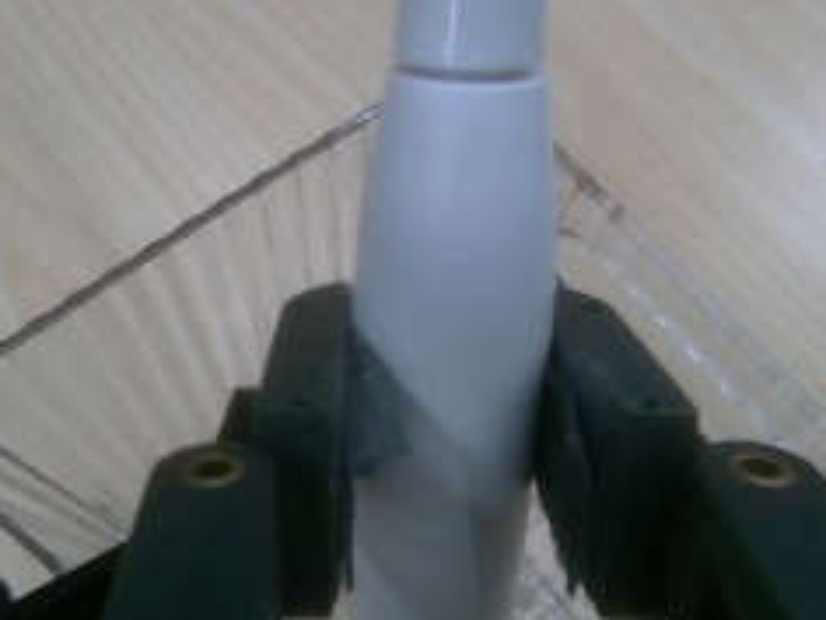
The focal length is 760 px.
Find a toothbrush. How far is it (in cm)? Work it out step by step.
Position in the image: (456, 253)
Edges: (355, 293), (554, 295)
Apparent size = sqrt((554 - 355)^2 + (295 - 293)^2) = 199 px
Actual size ≈ 2.3 cm
Distance = focal length * actual size / apparent size = 760 * 2.3 / 199 = 8.8 cm
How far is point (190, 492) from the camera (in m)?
0.066
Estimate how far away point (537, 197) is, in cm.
8.4
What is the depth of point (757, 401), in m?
0.216
